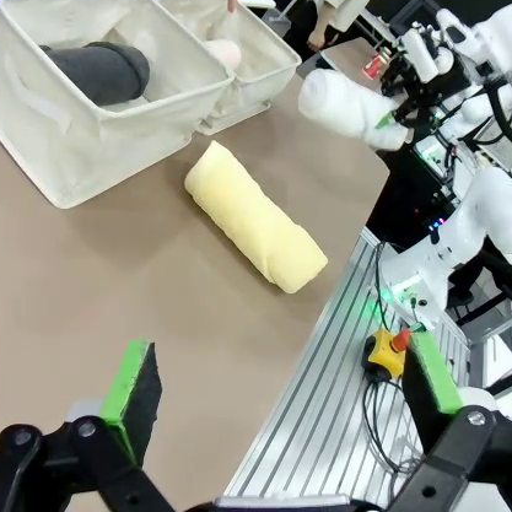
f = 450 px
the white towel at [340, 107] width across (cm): 8.2
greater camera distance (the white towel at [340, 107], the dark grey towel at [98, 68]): white towel
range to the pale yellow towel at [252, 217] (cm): 56.0
